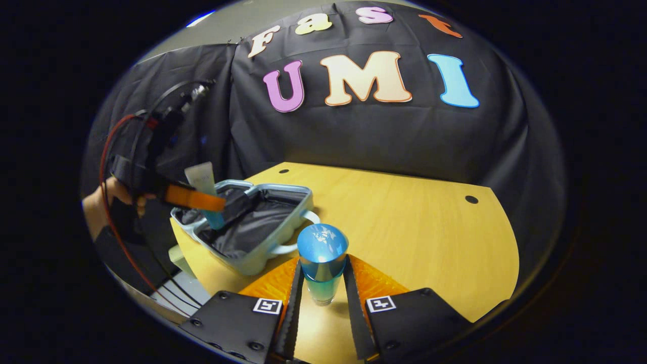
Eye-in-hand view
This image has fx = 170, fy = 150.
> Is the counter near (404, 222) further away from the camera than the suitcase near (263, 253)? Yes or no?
Yes
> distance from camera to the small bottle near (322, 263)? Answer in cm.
Approx. 9.3 centimeters
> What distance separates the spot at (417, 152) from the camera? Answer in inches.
Approx. 23.4 inches
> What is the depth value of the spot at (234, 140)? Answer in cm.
Approx. 98.8 centimeters
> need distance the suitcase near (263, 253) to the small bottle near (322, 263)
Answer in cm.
Approx. 24.9 centimeters
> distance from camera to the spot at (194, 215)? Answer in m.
Approx. 0.498 meters
